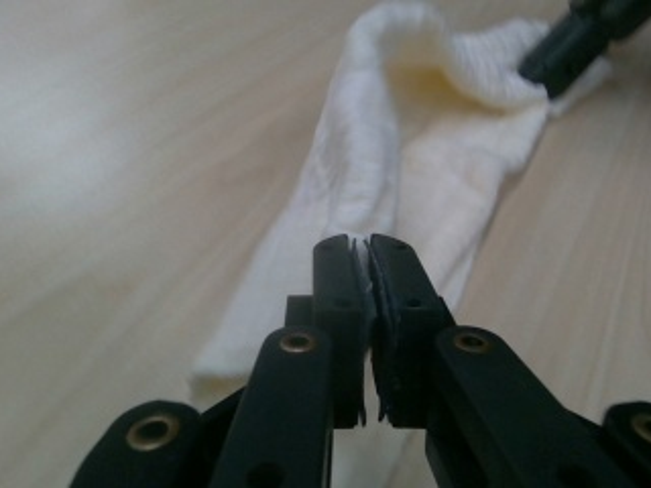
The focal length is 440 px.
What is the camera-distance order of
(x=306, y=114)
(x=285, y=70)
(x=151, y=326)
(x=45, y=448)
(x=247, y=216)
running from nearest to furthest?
1. (x=45, y=448)
2. (x=151, y=326)
3. (x=247, y=216)
4. (x=306, y=114)
5. (x=285, y=70)

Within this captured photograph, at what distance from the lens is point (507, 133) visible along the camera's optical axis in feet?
0.74

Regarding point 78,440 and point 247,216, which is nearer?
point 78,440

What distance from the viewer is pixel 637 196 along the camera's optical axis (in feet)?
0.69

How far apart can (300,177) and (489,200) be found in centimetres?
8.5

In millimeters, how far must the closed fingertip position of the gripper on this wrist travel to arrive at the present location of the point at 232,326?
63

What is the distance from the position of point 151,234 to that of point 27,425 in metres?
0.08

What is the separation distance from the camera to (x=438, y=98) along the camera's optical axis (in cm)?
23.5

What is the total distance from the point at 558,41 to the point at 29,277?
269 mm

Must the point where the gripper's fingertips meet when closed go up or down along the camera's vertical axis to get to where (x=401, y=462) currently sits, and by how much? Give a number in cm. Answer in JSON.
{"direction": "down", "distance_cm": 5.9}

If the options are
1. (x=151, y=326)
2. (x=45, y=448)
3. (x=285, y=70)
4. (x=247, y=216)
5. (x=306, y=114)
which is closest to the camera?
(x=45, y=448)

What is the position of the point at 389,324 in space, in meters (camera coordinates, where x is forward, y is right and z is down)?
(0.080, 0.011, 0.014)

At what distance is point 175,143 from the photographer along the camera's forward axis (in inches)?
8.44

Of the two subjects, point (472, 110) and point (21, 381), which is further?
point (472, 110)

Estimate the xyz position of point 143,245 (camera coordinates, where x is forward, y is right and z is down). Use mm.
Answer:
(178, -74, 0)

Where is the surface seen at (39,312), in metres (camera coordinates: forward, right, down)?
(0.157, -0.104, 0.025)

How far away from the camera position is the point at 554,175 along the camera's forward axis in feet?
0.70

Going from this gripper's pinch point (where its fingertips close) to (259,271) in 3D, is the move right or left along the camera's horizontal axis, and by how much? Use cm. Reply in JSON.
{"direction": "left", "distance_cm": 3.3}

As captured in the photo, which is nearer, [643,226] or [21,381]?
[21,381]

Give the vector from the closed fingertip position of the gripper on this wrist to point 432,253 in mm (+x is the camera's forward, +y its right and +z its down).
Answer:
(65, 35, -4)

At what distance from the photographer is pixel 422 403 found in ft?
0.26

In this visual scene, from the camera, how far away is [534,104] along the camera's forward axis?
234 millimetres

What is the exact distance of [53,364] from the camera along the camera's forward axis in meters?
0.15

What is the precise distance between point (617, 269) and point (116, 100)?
252 mm

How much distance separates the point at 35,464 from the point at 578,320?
0.19 metres

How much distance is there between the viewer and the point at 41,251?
0.567 feet

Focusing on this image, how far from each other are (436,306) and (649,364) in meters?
0.13
